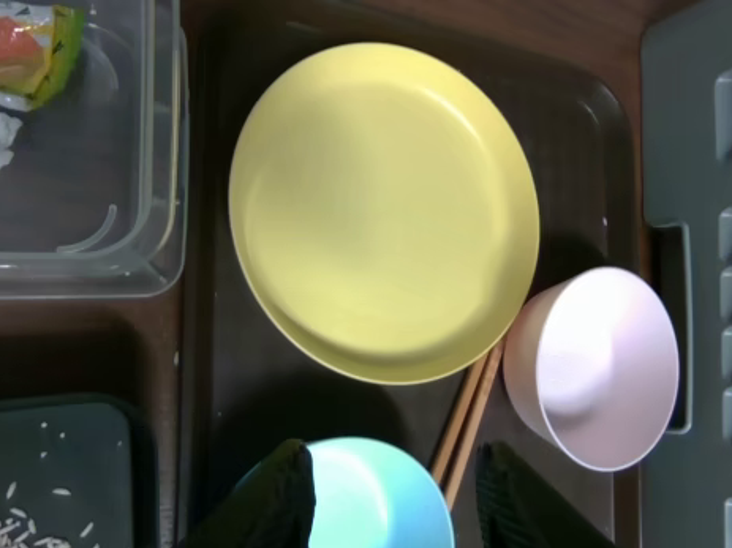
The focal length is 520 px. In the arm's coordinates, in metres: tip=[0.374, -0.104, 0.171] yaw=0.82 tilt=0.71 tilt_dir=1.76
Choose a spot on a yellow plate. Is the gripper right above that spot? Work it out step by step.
Yellow plate: pixel (384, 206)
Spot straight below the gripper: (226, 384)
Error right in the picture ≈ 0.081 m
Error up in the picture ≈ 0.098 m
Picture right, in the arm's axes = (cos(yaw), sin(yaw)) = (cos(0.82), sin(0.82)) = (0.682, 0.731)
Picture up, in the arm's axes = (-sin(yaw), cos(yaw)) = (-0.731, 0.682)
Move = error right × picture right + error up × picture up = 0.081 × (0.682, 0.731) + 0.098 × (-0.731, 0.682) = (-0.016, 0.126) m
New position = tip + move = (0.374, -0.104) + (-0.016, 0.126) = (0.358, 0.022) m
Distance to move = √((-0.016)² + 0.126²) = 0.127 m
Lined up (within 0.02 m)? 0.127 ≥ 0.02, so no
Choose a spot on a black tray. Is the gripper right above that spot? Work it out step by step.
Black tray: pixel (263, 397)
Spot straight below the gripper: (226, 384)
Error right in the picture ≈ 0.017 m
Error up in the picture ≈ -0.007 m
Picture right, in the arm's axes = (cos(yaw), sin(yaw)) = (cos(0.82), sin(0.82)) = (0.682, 0.731)
Picture up, in the arm's axes = (-sin(yaw), cos(yaw)) = (-0.731, 0.682)
Move = error right × picture right + error up × picture up = 0.017 × (0.682, 0.731) + (-0.007) × (-0.731, 0.682) = (0.017, 0.008) m
New position = tip + move = (0.374, -0.104) + (0.017, 0.008) = (0.391, -0.096) m
Distance to move = √(0.017² + 0.008²) = 0.019 m
Lined up (within 0.02 m)? 0.019 < 0.02, so yes
